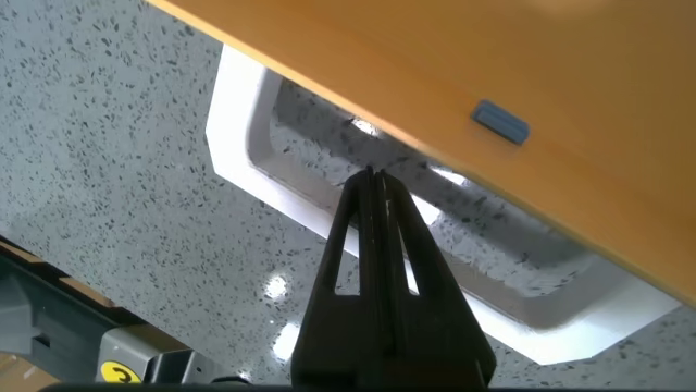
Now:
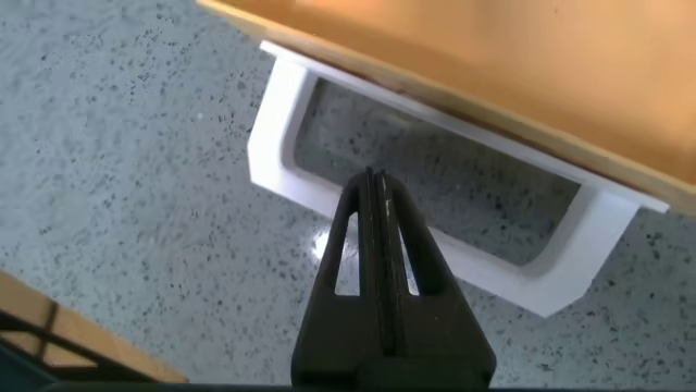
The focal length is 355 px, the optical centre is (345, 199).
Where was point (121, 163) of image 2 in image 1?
[111, 194]
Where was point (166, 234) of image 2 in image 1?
[165, 258]
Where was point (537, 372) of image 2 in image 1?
out of view
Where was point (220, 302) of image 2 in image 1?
[219, 313]
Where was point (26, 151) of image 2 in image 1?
[27, 171]
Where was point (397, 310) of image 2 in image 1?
on the gripper
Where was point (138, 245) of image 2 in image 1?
[143, 261]
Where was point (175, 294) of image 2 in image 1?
[182, 301]
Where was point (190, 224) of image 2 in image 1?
[183, 254]
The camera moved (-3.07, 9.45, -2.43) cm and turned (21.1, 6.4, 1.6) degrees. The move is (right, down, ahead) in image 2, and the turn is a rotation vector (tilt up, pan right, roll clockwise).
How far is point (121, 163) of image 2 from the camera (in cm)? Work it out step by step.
Match in image 1: (111, 194)
Lens distortion: small
Corrected for the turn = (111, 194) rotated by (-21.1, -6.4, -1.6) degrees = (30, 345)
Parallax in y = 345 − 163 = 182 px
Pixels from centre = 345 − 199 = 146 px
Depth = (focal length × move down − pixels from centre × move ahead) ÷ parallax = (355 × 9.45 − 146 × (-2.43)) ÷ 182 = (3354.75 − (-354.78)) ÷ 182 = 3709.53 ÷ 182 = 20.4 cm
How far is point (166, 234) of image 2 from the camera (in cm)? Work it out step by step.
Match in image 1: (165, 258)
Lens distortion: small
Corrected for the turn = (165, 258) rotated by (-21.1, -6.4, -1.6) degrees = (82, 427)
Parallax in y = 427 − 234 = 193 px
Pixels from centre = 427 − 199 = 228 px
Depth = (focal length × move down − pixels from centre × move ahead) ÷ parallax = (355 × 9.45 − 228 × (-2.43)) ÷ 193 = (3354.75 − (-554.04)) ÷ 193 = 3908.79 ÷ 193 = 20.3 cm
